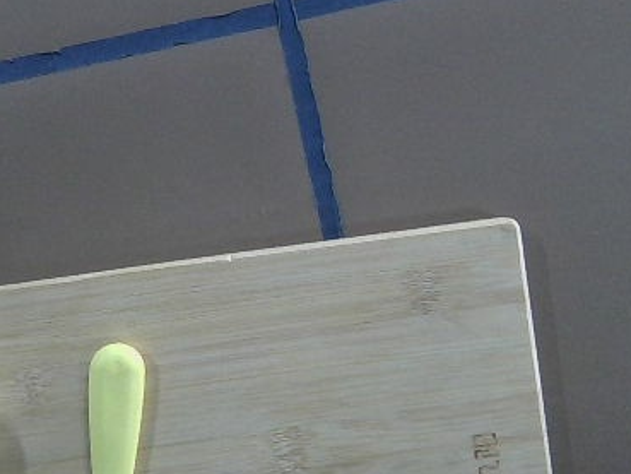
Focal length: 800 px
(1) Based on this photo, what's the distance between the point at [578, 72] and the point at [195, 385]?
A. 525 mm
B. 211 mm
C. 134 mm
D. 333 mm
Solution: B
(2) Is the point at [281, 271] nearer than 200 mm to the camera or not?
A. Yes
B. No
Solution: B
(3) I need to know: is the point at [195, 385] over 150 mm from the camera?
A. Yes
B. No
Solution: A
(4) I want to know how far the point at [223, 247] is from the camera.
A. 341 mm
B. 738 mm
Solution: A
